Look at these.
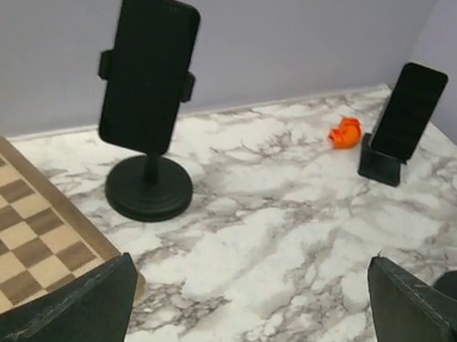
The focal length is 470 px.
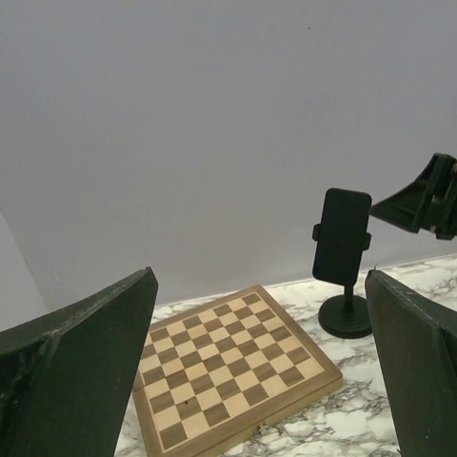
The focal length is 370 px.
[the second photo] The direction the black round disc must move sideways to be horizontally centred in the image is left.
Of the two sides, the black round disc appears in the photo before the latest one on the left.
